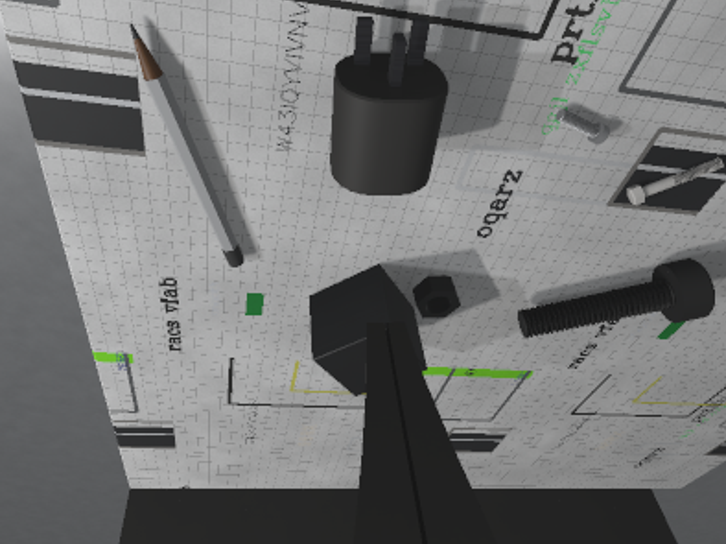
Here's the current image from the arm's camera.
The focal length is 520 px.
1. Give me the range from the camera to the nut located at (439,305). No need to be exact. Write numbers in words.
Thirteen inches
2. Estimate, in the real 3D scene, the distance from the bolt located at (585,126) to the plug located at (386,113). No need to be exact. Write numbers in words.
Four inches
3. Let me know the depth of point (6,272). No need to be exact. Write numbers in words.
Fifty-four inches
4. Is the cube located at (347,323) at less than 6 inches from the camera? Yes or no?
No
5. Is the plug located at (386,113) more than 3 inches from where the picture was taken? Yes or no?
Yes
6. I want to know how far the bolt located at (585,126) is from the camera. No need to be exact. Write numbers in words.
Ten inches
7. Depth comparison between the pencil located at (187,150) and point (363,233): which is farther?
Point (363,233)
